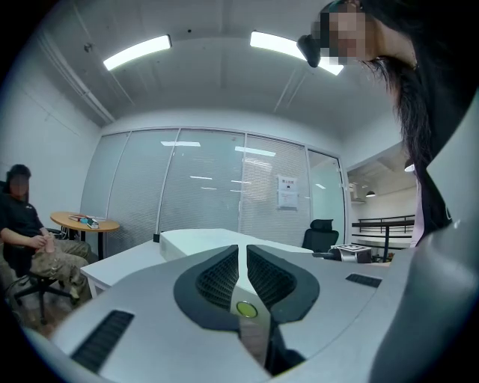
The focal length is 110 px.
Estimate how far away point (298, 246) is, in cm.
139.8
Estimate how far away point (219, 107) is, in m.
1.700
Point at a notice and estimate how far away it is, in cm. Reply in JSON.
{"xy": [287, 195], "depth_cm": 153.0}
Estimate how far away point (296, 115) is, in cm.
186.2
